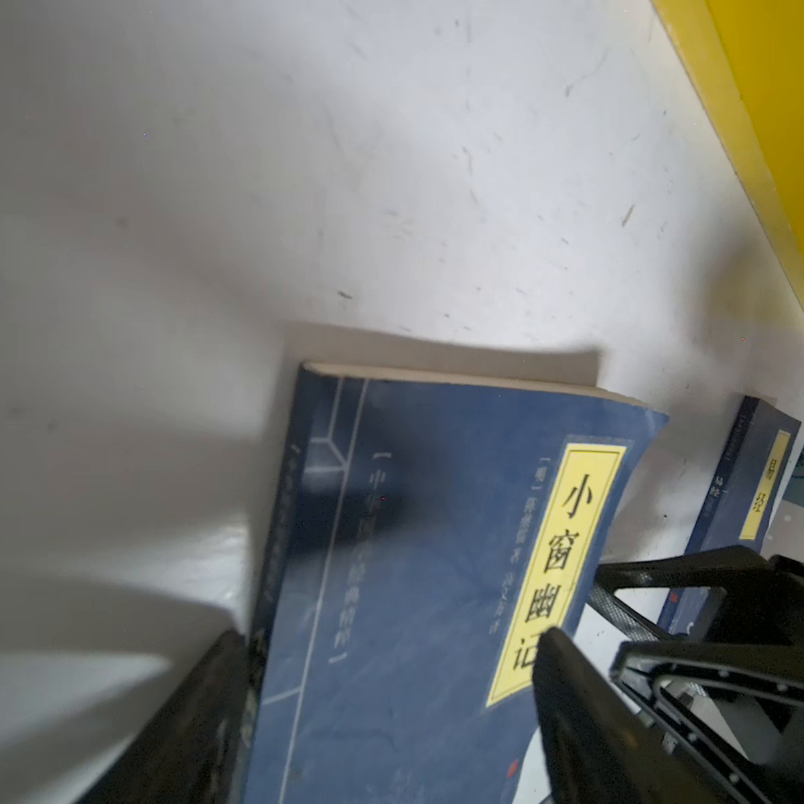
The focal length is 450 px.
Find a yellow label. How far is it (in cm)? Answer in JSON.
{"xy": [589, 464], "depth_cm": 13.7}
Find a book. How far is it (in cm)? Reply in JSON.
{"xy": [451, 484], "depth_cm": 10.4}
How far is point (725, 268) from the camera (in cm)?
21.5
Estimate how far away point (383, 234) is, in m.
0.09
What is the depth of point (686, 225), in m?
0.17
